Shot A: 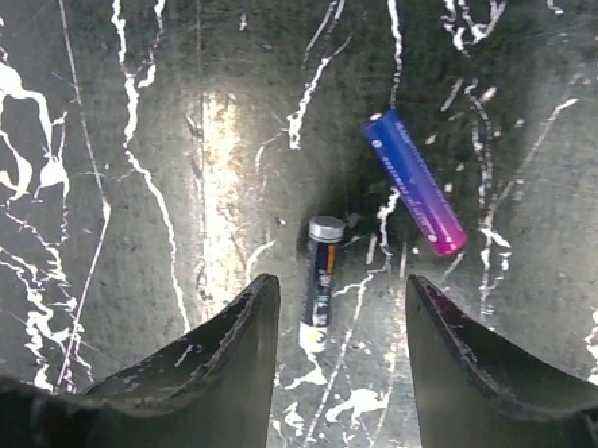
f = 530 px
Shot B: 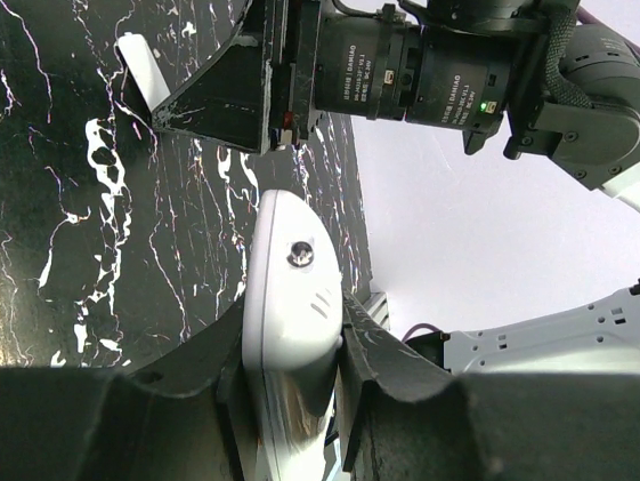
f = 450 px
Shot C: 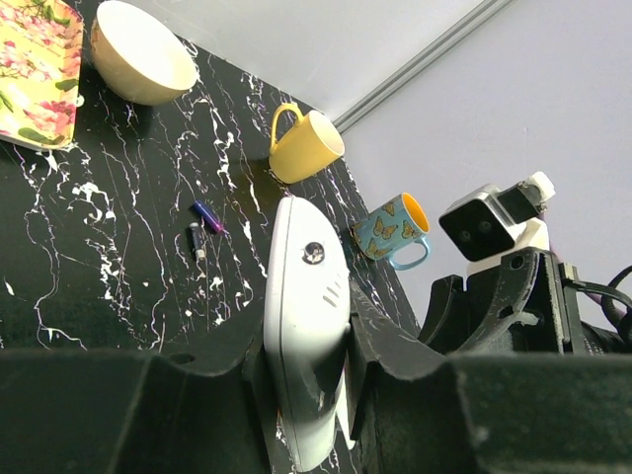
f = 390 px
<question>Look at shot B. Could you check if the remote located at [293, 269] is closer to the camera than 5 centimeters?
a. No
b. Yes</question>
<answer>a</answer>
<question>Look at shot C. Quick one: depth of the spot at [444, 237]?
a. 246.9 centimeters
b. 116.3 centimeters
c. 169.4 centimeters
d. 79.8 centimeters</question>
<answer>d</answer>
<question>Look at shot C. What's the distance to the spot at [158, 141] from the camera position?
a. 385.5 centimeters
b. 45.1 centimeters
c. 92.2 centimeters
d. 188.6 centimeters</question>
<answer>b</answer>
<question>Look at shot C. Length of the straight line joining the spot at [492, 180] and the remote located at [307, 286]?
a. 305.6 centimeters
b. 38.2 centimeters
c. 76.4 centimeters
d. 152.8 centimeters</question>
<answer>c</answer>
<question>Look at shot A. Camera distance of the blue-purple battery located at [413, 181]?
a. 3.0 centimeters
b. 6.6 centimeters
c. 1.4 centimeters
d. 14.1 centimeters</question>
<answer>d</answer>
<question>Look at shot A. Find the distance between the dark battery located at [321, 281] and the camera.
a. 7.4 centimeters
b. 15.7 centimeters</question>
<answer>b</answer>
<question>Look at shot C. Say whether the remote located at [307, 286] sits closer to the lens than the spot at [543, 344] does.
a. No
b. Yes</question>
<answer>b</answer>
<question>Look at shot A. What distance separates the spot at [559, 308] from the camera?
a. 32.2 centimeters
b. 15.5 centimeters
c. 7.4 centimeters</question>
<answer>b</answer>
